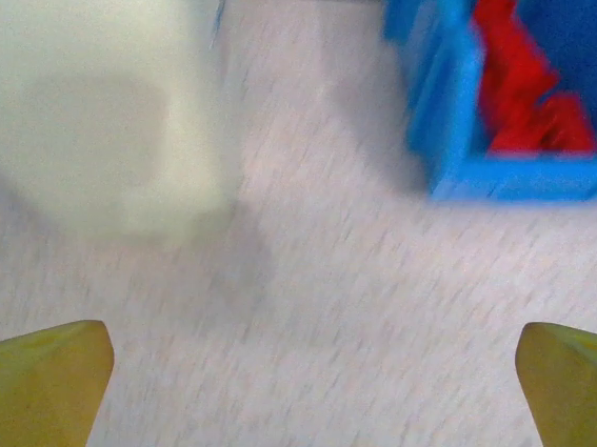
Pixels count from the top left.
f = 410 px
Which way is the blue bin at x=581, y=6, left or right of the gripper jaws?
right

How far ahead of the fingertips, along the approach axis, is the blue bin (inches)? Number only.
10.6

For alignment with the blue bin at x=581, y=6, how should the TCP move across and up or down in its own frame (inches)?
7.9 to the right; 2.4 up

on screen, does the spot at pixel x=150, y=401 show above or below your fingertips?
below

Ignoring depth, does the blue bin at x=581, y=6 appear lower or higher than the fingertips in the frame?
higher

